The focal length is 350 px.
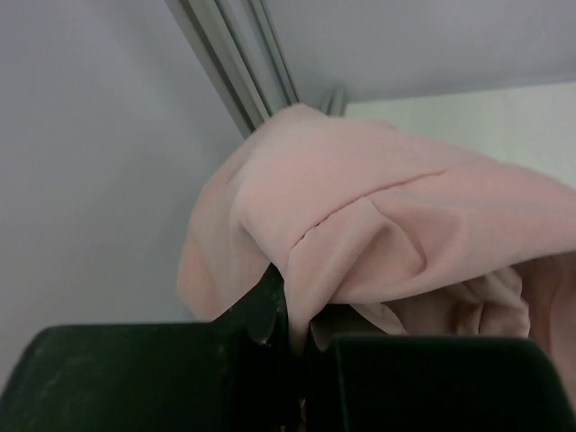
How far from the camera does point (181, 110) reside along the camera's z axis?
1.411 ft

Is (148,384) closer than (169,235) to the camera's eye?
Yes

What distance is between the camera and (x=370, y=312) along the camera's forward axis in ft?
0.304

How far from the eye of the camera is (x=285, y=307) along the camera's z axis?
0.292 feet

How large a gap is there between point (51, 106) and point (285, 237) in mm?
300

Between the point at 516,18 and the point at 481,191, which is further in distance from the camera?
the point at 516,18

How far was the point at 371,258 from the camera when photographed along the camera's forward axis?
91 mm

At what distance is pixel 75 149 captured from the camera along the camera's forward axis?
315mm

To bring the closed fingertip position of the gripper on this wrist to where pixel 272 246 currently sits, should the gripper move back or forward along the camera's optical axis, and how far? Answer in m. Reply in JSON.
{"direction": "back", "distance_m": 0.047}

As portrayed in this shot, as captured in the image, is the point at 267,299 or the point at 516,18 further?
the point at 516,18

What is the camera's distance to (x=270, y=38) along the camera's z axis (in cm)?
65.7

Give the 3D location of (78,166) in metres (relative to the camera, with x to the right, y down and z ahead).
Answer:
(-0.196, -0.046, 0.319)

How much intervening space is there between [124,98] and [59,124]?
7.6cm

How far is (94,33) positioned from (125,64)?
0.038 m

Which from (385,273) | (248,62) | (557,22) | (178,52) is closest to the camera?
(385,273)

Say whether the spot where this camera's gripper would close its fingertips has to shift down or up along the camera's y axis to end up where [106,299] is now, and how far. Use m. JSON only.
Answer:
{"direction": "down", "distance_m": 0.064}

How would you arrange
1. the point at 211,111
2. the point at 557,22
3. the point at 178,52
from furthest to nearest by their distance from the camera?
the point at 557,22 → the point at 211,111 → the point at 178,52

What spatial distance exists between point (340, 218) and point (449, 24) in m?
0.629

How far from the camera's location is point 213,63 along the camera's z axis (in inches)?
13.74

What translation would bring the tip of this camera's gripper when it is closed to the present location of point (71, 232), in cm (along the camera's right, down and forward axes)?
(-20.1, -0.5, 16.6)

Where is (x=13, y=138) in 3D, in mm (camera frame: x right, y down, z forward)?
(-219, -61, 272)

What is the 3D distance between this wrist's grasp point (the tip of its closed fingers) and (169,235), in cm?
31.3

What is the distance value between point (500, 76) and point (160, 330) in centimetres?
75.6

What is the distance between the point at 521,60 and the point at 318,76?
1.192 ft

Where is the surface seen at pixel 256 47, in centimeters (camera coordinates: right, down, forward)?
(-6.7, -31.1, 64.2)

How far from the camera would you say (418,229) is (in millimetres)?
96

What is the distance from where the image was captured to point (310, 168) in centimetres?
11.7
